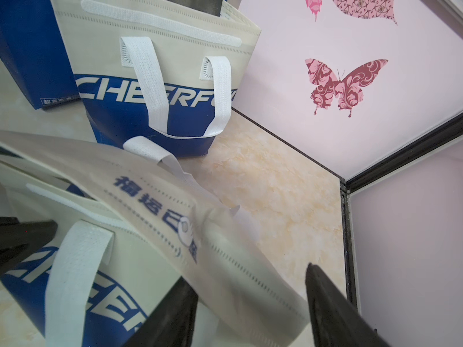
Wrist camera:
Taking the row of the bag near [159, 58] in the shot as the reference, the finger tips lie below it.
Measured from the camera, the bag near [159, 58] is 0.22 meters away.
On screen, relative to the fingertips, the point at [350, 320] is lower.
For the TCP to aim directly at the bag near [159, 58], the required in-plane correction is 0.11 meters to the left and 0.09 meters up.
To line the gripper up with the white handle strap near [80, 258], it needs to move 0.11 meters to the left.
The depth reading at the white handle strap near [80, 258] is 0.13 meters.
